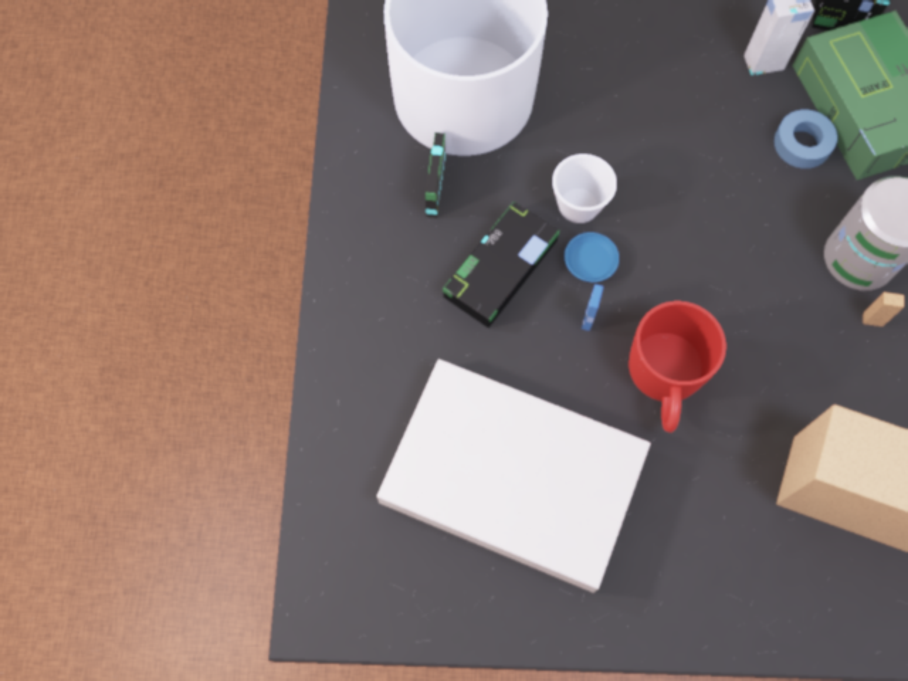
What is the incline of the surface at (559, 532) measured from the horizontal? around 0°
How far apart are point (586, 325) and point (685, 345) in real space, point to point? around 10.2 cm
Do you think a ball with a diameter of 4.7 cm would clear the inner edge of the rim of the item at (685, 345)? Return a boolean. true
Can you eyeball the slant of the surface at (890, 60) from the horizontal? around 0°
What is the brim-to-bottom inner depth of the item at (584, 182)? around 4.7 cm
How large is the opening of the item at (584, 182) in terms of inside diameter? around 5.9 cm
